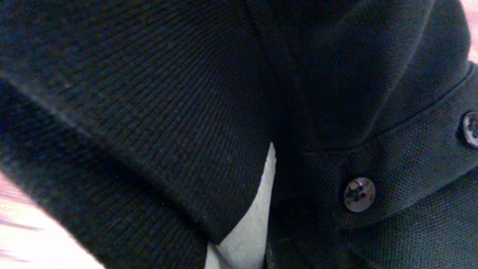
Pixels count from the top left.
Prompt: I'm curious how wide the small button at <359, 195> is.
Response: 0.011 metres.

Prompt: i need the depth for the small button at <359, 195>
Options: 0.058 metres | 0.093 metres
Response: 0.093 metres

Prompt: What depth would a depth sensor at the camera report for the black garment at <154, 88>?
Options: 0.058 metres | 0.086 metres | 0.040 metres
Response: 0.058 metres

